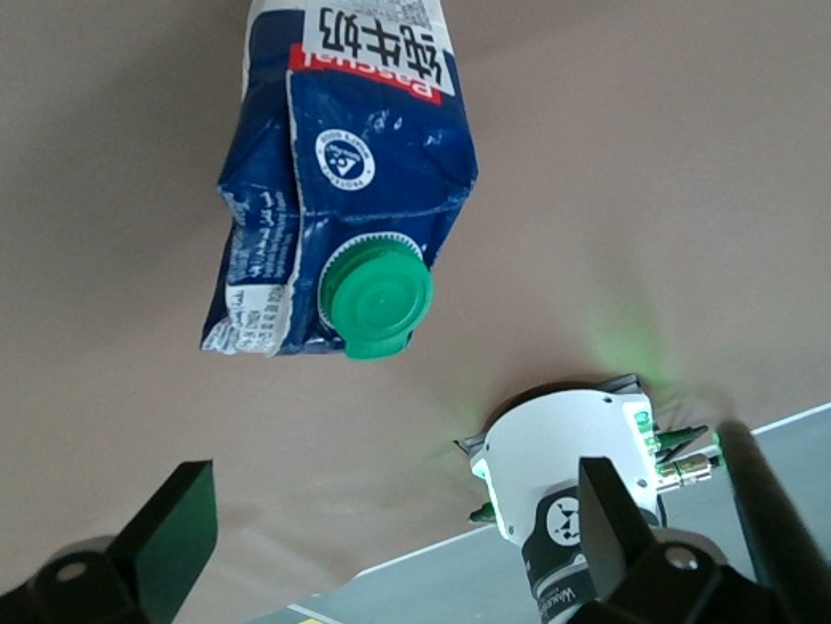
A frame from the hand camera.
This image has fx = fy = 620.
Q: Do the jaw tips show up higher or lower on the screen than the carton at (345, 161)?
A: Lower.
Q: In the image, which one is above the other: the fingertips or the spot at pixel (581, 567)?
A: The fingertips.
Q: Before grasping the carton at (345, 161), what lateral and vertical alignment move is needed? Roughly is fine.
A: Left 13 mm / up 81 mm.
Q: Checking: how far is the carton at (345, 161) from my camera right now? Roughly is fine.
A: About 163 mm.
